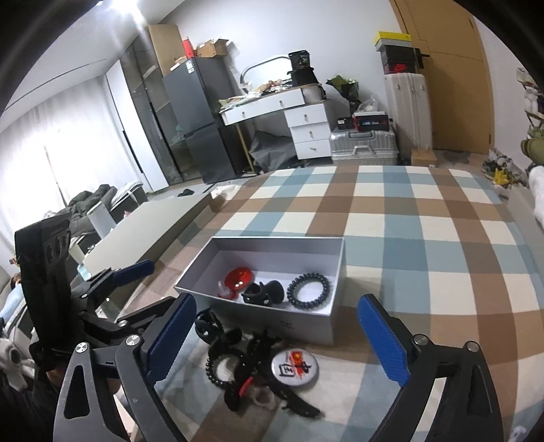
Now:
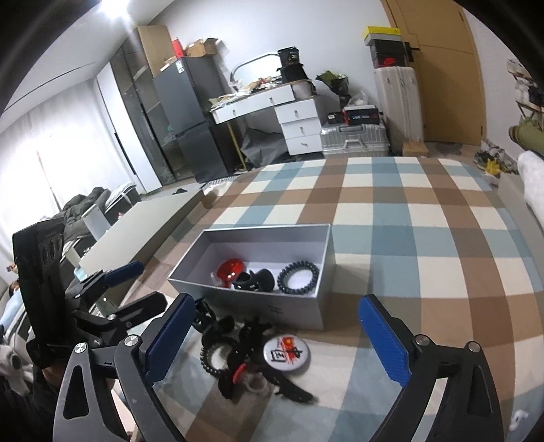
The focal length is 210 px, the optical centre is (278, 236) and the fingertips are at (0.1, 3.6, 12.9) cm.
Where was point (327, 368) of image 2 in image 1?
[335, 383]
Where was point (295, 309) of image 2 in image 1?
[306, 325]
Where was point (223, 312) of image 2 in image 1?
[230, 323]
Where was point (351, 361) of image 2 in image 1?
[359, 378]
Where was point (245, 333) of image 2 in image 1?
[254, 346]
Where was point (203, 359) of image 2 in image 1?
[208, 370]
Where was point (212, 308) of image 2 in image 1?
[219, 318]
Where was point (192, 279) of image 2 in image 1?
[200, 288]
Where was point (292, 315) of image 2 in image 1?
[302, 331]
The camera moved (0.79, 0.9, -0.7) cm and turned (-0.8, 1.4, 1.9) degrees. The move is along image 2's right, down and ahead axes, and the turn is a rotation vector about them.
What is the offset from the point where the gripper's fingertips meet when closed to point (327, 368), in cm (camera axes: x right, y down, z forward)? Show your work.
In image 1: (335, 383)
Lens distortion: too large to triangulate
Estimated depth ≈ 16.4 cm
Right of the camera ≈ 4.5 cm
Down from the camera ≈ 12.3 cm
From the fingertips = (right, down, depth) - fingertips = (4.5, 12.3, 16.4) - (0.1, 3.6, 12.9) = (4.4, 8.7, 3.5) cm
Between the fingers? no
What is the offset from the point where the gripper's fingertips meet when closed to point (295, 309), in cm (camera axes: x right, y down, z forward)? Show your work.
In image 1: (306, 325)
Lens distortion: too large to triangulate
Estimated depth ≈ 17.6 cm
Right of the camera ≈ 1.5 cm
Down from the camera ≈ 6.5 cm
From the fingertips = (right, down, depth) - fingertips = (1.5, 6.5, 17.6) - (0.1, 3.6, 12.9) = (1.4, 2.9, 4.7) cm
Between the fingers? no
